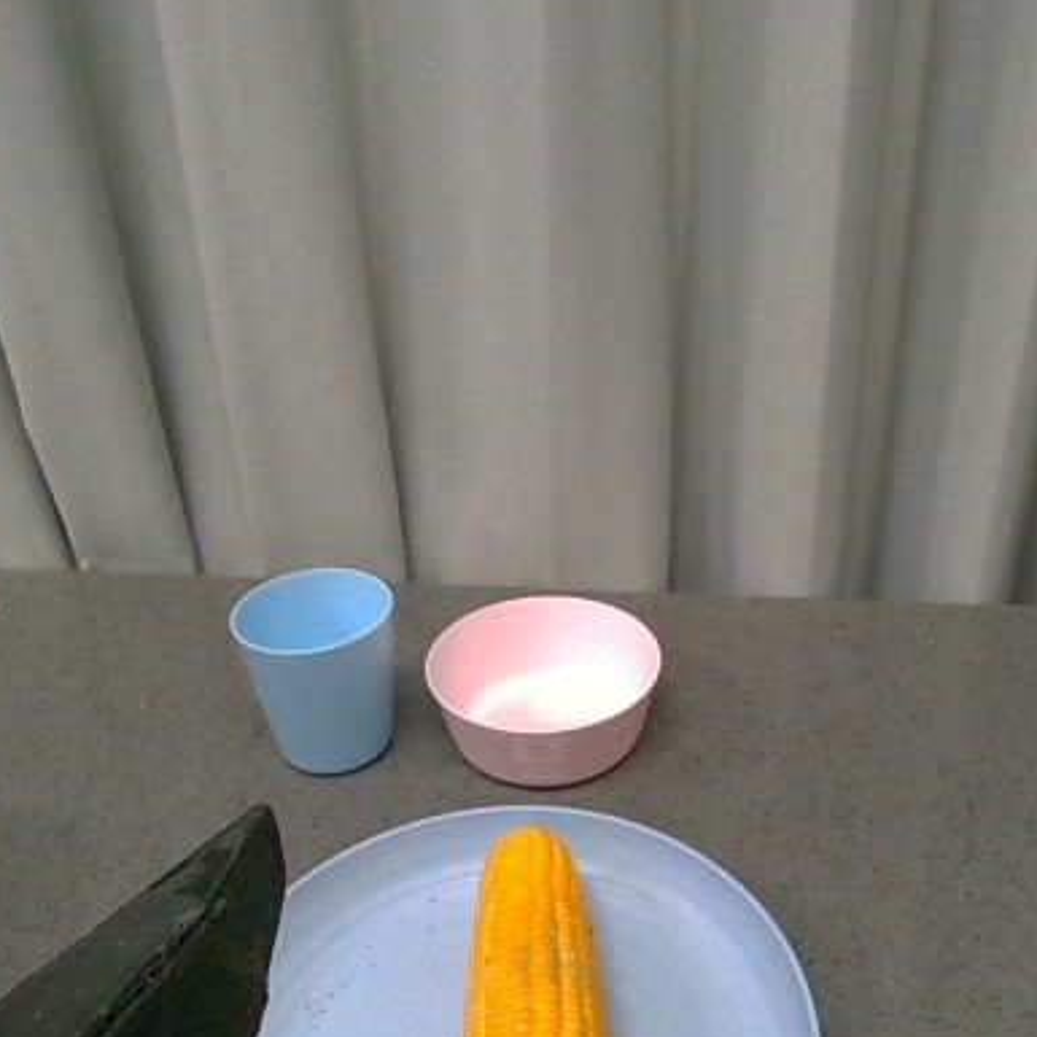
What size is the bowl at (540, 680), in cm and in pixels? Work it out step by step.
Physical size ~ 11.5 cm
Edge pixels: (432, 690), (653, 690)
Size in the image = 653 - 432 = 221 px
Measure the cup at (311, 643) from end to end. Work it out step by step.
Physical size ~ 10.4 cm
Edge pixels: (311, 569), (311, 771)
Size in the image = 771 - 569 = 202 px
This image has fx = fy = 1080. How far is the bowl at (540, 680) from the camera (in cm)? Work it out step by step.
Distance = focal length * physical size / size in the image = 1080 * 11.5 / 221 = 56.2 cm
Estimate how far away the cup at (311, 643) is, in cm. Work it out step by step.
Distance = focal length * physical size / size in the image = 1080 * 10.4 / 202 = 55.6 cm
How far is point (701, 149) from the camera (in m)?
0.594
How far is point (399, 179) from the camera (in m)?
0.592
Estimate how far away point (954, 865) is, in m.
0.485
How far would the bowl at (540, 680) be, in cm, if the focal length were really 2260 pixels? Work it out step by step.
Distance = focal length * physical size / size in the image = 2260 * 11.5 / 221 = 117.6 cm
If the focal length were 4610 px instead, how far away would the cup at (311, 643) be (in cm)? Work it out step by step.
Distance = focal length * physical size / size in the image = 4610 * 10.4 / 202 = 237.3 cm
